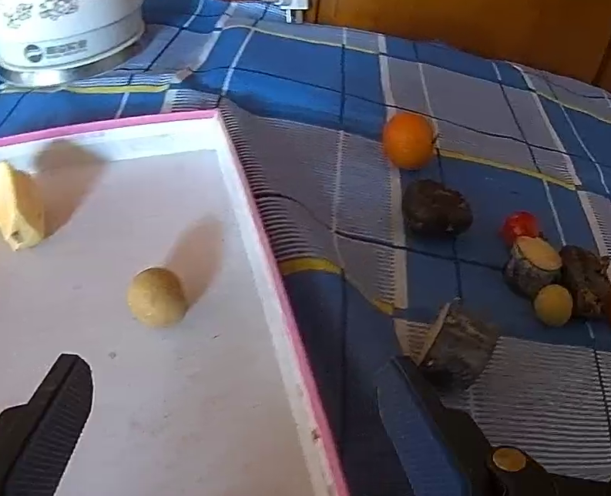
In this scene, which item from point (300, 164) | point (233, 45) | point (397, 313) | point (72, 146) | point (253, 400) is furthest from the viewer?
point (233, 45)

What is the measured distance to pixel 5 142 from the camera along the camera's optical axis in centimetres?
24.8

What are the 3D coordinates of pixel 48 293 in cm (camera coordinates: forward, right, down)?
(21.3, -12.8, 2.4)

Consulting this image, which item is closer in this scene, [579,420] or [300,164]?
[579,420]

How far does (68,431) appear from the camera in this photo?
0.290ft

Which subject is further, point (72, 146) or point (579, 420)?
point (72, 146)

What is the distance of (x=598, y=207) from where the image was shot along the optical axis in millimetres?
344

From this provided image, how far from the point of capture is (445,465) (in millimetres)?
79

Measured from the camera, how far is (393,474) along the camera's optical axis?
0.171 meters

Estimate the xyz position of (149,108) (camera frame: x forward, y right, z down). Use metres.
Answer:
(0.326, -0.113, -0.103)

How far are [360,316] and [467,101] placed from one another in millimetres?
292

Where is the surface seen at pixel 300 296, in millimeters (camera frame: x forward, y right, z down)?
(220, -2, 22)

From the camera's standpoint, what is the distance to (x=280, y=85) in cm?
36.4

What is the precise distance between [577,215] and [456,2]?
0.988 ft

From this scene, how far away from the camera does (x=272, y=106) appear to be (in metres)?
0.350

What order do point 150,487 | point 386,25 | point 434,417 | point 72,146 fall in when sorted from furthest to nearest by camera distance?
1. point 386,25
2. point 72,146
3. point 150,487
4. point 434,417

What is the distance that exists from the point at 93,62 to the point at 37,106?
0.227ft

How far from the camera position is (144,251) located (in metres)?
0.239

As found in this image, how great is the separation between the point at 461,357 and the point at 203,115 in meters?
0.205

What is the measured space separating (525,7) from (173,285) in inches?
20.58

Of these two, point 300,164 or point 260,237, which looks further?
point 300,164

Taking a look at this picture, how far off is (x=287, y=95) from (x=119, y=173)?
0.494 feet

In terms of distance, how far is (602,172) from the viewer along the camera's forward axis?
0.382m
